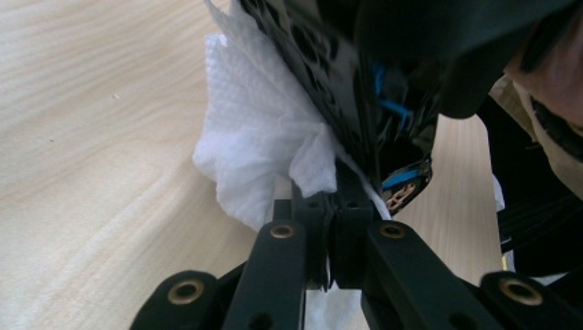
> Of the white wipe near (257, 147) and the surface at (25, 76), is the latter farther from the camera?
yes
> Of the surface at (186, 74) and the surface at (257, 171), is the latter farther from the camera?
no
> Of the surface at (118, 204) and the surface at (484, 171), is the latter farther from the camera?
yes
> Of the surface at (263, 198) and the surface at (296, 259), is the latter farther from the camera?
no
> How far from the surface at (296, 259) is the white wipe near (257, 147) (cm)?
5.3 cm
